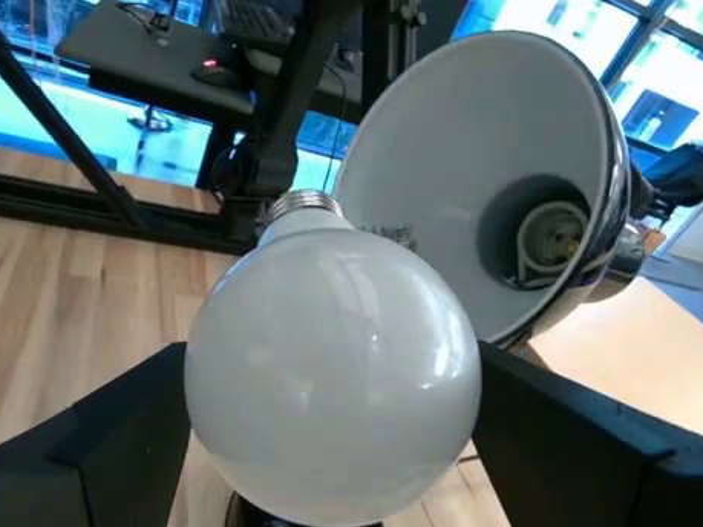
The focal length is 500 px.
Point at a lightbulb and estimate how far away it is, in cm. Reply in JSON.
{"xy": [333, 377], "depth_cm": 7.9}
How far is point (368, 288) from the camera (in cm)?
8.4
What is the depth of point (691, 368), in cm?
98.3
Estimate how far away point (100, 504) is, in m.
0.06
